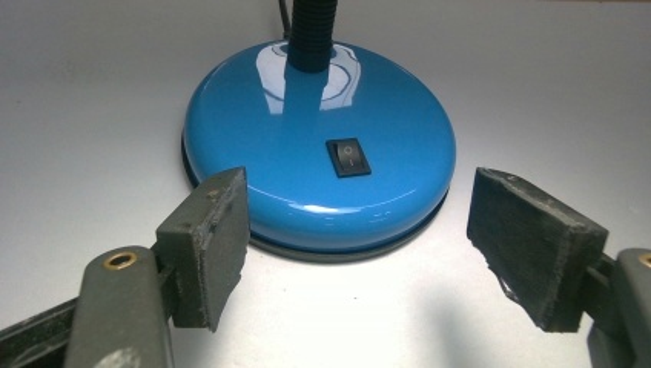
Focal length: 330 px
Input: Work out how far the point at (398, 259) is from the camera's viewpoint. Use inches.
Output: 5.8 in
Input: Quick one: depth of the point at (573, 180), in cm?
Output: 19.4 cm
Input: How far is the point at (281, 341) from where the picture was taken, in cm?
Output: 12.1 cm
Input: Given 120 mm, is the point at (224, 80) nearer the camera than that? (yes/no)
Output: No
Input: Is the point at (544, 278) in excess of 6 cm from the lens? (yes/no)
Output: Yes
